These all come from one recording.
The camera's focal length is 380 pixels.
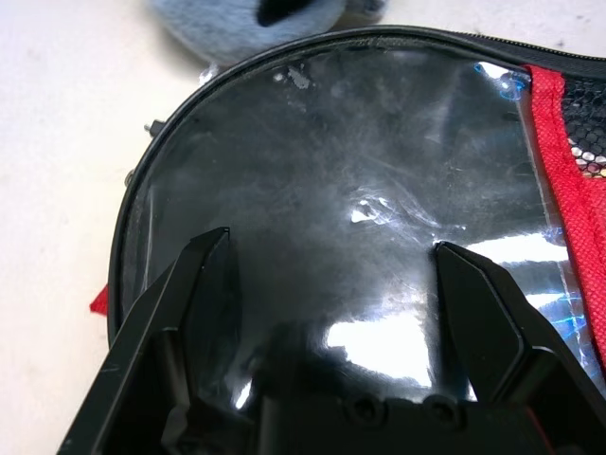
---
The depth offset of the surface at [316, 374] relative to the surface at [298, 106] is -2.8 centimeters.
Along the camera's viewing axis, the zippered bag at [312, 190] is 13.6 centimeters out.
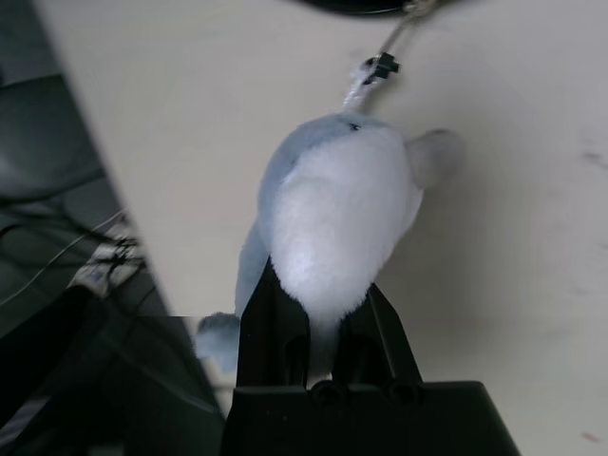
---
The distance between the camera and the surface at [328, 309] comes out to 10.1 centimeters.
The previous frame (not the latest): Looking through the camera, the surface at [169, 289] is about 8.8 centimeters away.
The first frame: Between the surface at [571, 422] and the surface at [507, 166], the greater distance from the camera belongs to the surface at [507, 166].
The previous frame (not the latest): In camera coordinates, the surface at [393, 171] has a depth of 13.7 centimeters.
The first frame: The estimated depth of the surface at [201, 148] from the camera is 14.2 centimeters.
